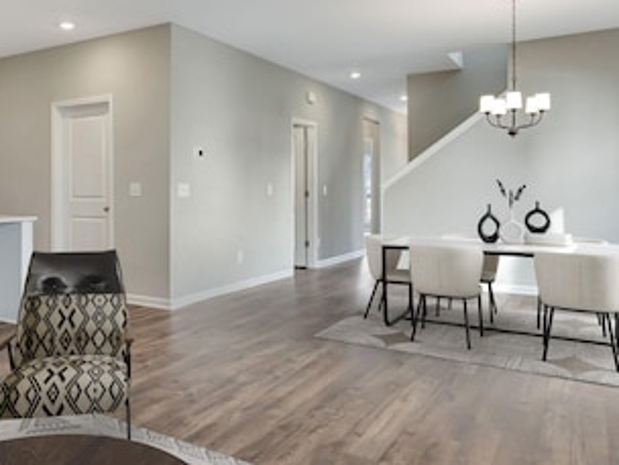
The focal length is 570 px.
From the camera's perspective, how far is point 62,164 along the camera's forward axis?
19.7 feet

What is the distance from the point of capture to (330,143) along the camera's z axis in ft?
29.5

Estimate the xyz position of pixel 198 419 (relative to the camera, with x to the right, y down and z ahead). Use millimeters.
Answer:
(-597, 962, 3000)

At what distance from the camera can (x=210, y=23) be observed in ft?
17.6

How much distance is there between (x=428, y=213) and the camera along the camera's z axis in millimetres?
7218

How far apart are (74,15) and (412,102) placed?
5.24m

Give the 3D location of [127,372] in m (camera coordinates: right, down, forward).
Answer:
(-0.85, 0.64, 2.58)

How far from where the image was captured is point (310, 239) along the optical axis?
8.69 m

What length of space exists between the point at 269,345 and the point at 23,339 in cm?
202

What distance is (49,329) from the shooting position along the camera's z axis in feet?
9.36

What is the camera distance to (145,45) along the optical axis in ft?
17.6

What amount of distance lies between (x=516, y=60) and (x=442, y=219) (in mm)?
1947

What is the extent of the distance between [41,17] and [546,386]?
500 cm

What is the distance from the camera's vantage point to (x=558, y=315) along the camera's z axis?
5832mm

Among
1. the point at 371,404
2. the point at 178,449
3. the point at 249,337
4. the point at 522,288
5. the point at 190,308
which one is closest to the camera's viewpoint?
the point at 178,449

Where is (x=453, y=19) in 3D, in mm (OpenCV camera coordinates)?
(1338, -2067, 5639)

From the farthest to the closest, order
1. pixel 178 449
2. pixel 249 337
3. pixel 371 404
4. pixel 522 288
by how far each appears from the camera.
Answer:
pixel 522 288
pixel 249 337
pixel 371 404
pixel 178 449

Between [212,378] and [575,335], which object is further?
[575,335]

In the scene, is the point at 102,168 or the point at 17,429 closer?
the point at 17,429

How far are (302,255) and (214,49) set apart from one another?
370 centimetres

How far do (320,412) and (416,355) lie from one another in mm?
1326

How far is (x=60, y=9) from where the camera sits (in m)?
4.68

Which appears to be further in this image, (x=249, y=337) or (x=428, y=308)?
(x=428, y=308)
